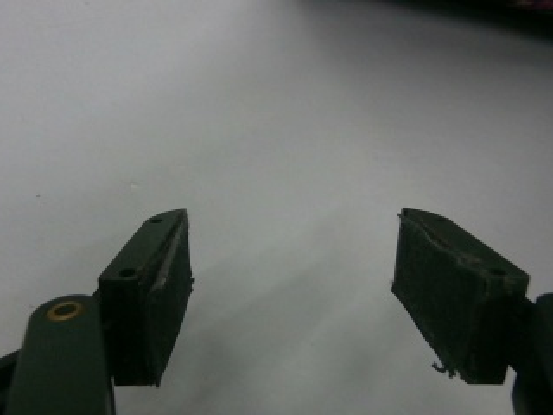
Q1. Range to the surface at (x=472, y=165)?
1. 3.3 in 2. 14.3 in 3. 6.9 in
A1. 3. 6.9 in

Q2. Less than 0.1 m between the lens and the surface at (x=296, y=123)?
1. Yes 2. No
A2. 2. No

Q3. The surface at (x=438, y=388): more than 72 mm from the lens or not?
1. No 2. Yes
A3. 2. Yes

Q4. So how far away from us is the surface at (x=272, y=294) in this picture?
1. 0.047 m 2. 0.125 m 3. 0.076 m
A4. 2. 0.125 m

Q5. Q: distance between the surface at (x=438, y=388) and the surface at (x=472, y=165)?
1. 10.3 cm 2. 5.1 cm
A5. 1. 10.3 cm

